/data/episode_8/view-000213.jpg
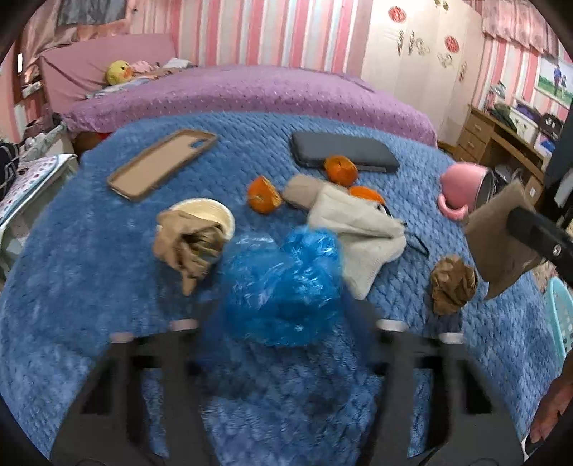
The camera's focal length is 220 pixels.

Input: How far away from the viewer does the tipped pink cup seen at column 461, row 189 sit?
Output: 218mm
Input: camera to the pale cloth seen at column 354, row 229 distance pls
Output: 160mm
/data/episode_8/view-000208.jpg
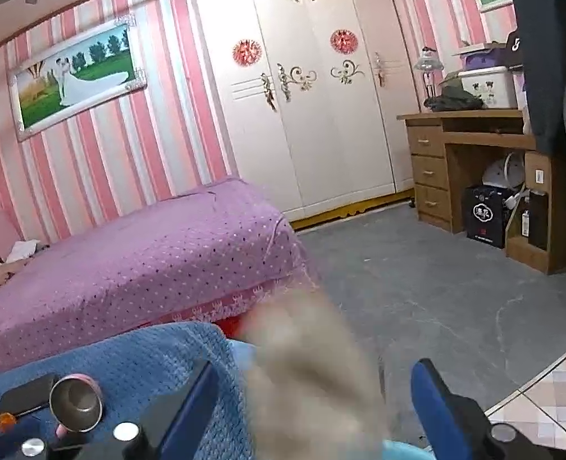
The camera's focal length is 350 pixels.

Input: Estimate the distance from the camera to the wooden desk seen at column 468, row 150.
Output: 1734mm
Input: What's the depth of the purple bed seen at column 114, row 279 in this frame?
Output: 1069mm
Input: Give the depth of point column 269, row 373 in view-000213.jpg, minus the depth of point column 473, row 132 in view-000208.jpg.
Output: -1464mm
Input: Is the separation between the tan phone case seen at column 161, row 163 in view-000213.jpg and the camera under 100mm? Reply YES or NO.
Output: NO
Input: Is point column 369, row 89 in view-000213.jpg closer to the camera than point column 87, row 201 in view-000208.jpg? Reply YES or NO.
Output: YES
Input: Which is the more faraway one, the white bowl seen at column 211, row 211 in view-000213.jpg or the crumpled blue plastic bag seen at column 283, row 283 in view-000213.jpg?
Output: the white bowl
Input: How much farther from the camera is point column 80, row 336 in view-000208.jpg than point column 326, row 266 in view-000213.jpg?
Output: 922mm
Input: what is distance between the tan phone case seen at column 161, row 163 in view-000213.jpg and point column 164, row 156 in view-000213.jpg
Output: 20mm
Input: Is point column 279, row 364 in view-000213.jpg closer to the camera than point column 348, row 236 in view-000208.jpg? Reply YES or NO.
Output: YES
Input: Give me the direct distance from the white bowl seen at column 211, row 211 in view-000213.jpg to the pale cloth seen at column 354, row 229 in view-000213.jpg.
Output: 112mm
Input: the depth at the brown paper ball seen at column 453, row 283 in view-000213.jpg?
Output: 122mm
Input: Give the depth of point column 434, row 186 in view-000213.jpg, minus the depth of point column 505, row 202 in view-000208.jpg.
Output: -1213mm
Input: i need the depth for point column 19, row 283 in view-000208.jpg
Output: 1475mm
